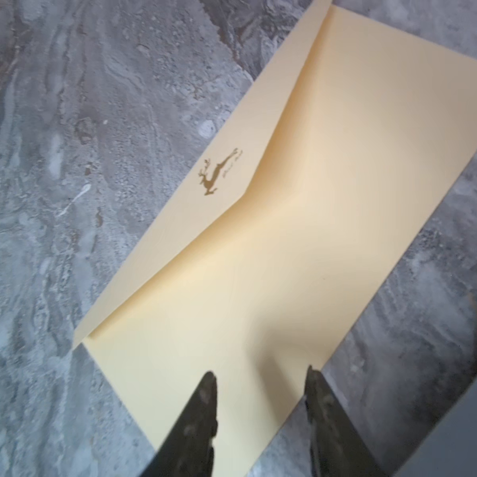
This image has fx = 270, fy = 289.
- From the fingertips, how far forward (along the gripper axis) is the yellow envelope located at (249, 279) in centimeters? Round it.
- Along the gripper's pointing direction, the yellow envelope lies ahead of the fingertips by 4 cm.
- My camera shows the yellow envelope; should I move up or down in this frame to point straight at it?
- Aiming the end effector at the yellow envelope requires, in the camera image, a move up.
